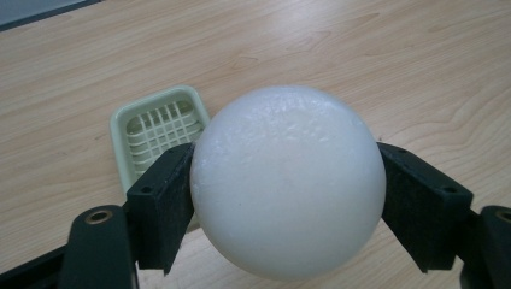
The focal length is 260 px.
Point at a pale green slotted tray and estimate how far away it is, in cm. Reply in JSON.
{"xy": [158, 129], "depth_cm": 24.8}
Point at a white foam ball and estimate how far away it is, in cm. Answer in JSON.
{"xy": [288, 181], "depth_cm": 7.4}
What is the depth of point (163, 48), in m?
0.313
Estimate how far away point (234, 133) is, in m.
0.080
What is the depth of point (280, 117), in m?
0.079
